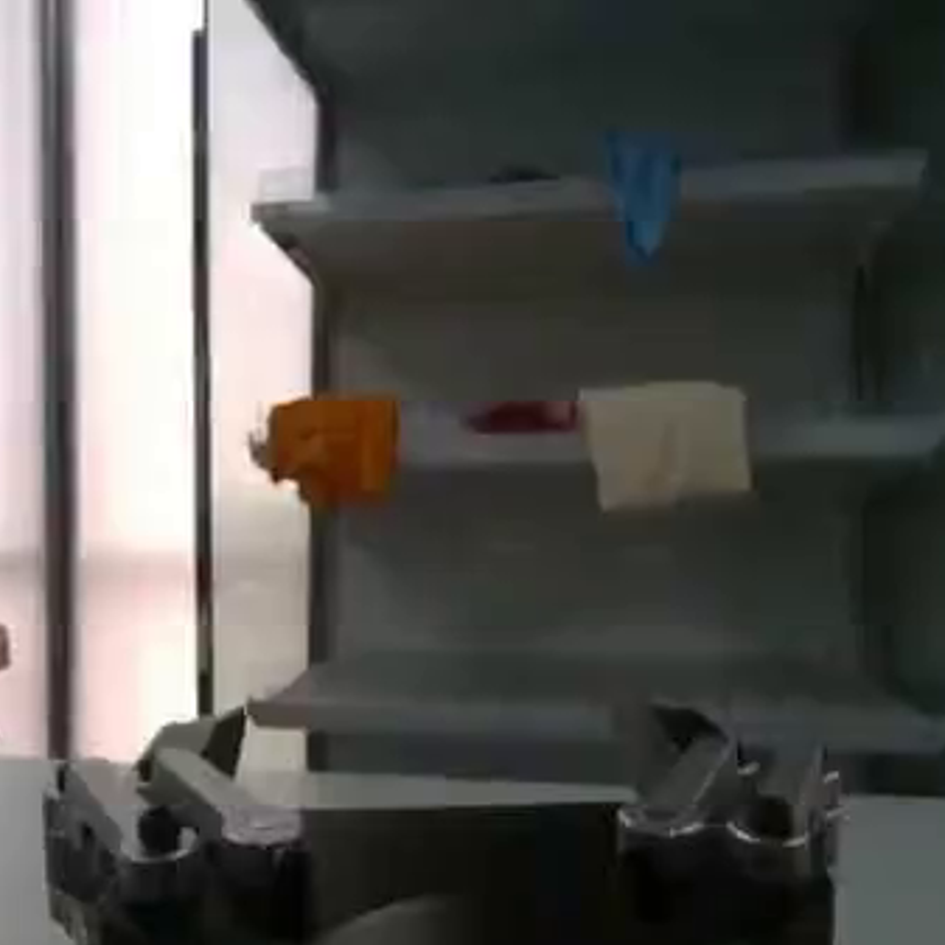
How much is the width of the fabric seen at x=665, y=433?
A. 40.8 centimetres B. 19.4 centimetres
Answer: B.
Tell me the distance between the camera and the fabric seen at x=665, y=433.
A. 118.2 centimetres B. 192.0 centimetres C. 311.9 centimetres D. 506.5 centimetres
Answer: A.
